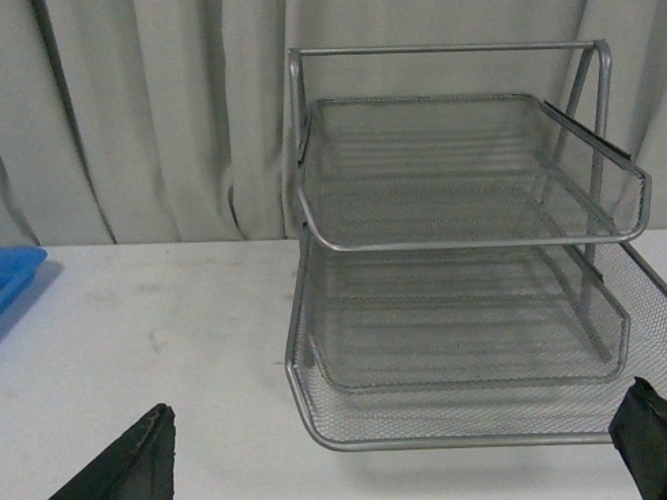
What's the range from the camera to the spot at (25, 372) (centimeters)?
52.7 centimeters.
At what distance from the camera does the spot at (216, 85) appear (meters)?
0.644 meters.
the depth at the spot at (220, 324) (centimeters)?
58.4 centimeters.
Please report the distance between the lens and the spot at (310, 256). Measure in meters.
0.494 meters.
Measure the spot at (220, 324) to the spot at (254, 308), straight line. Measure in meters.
0.044 meters.
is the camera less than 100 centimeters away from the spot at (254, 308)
Yes.
